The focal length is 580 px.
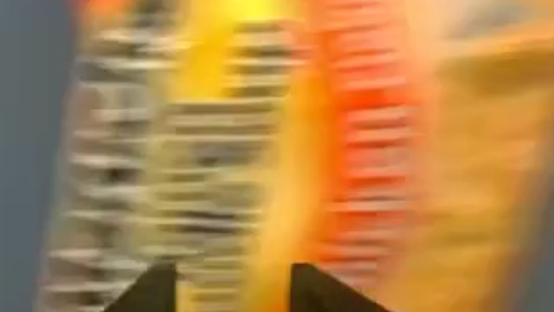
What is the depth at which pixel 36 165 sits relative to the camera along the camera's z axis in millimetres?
144

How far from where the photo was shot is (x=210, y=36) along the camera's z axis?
4.18 inches

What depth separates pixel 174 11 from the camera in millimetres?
105

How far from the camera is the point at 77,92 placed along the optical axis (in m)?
0.142

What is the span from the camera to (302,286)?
0.096 metres

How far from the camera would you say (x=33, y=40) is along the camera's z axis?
5.41 inches

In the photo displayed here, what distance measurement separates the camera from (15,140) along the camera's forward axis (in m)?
0.142

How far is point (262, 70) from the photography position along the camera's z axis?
0.358 ft

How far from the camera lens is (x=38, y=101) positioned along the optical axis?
0.141 meters
